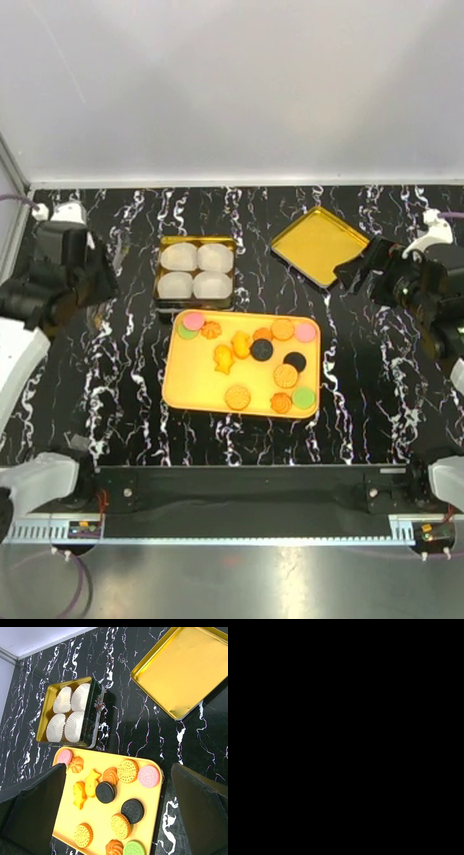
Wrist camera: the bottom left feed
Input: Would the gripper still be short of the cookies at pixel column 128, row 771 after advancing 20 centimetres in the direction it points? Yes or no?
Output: No.
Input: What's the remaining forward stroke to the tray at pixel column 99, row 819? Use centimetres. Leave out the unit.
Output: 5.2
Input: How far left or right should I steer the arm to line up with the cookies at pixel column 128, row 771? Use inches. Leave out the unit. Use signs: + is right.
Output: +0.7
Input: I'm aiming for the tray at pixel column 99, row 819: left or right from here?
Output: left
